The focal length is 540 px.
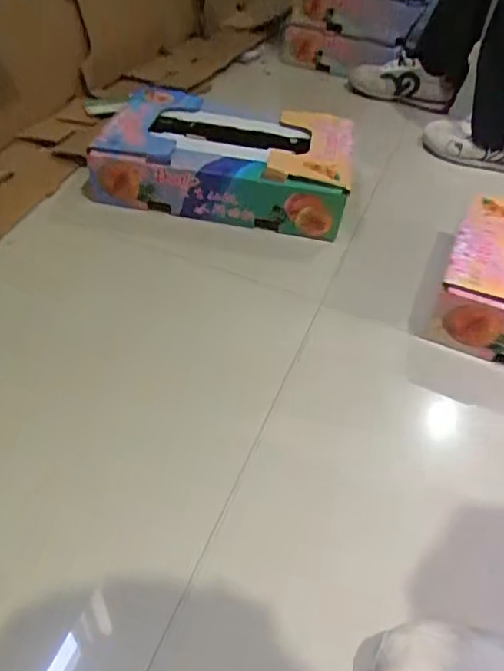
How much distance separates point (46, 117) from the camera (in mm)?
1013

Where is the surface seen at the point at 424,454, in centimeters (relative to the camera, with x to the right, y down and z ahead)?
(19.2, 13.2, 60.1)

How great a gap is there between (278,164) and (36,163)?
1.378ft

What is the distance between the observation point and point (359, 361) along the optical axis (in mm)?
672

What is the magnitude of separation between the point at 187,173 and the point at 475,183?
2.096 feet

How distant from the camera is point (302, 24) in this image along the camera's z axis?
1255mm

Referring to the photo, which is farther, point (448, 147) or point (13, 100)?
point (448, 147)

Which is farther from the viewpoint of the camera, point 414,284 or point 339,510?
point 414,284

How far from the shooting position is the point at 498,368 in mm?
690

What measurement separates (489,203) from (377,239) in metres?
0.248

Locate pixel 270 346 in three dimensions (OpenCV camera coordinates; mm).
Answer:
(28, 17, 810)

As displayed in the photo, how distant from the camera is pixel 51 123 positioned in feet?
3.338

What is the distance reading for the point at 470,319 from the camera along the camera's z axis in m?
0.672

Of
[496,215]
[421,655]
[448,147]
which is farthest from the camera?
[448,147]

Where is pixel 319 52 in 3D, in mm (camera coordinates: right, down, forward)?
(166, -701, 1338)

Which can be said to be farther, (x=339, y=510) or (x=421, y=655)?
(x=339, y=510)

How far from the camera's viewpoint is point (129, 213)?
85.8 cm

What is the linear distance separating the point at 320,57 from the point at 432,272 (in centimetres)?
74.1

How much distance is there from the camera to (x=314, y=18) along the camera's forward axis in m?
1.222

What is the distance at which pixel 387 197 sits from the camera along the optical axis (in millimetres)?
1037

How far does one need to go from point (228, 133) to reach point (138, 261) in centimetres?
29.6

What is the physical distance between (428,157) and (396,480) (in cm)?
78.7

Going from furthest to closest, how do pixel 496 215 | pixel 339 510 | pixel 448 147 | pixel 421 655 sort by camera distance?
pixel 448 147, pixel 496 215, pixel 339 510, pixel 421 655
